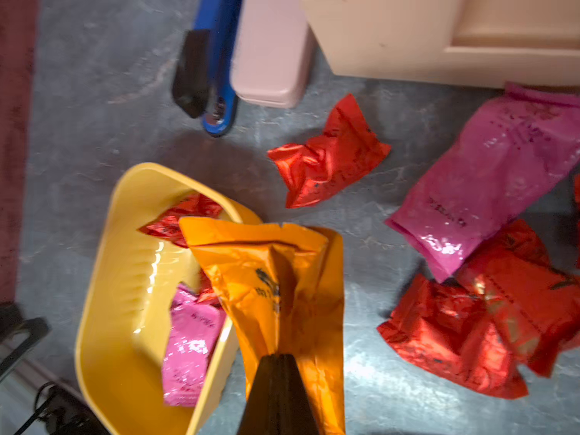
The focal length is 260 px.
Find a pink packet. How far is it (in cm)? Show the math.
Position in the image: (527, 136)
Opposite edges: (468, 121), (537, 198)
Size in the image = sqrt((537 - 468)**2 + (198 - 121)**2) = 103 px
True size ~ 6.4 cm
Depth = focal length * true size / size in the image = 260 * 6.4 / 103 = 16.2 cm
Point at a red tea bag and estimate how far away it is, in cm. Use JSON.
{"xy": [322, 166], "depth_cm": 20.6}
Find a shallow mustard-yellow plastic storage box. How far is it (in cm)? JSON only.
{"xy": [140, 269], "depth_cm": 30.3}
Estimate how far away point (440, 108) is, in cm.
19.6
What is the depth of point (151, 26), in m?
0.32
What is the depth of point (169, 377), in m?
0.25
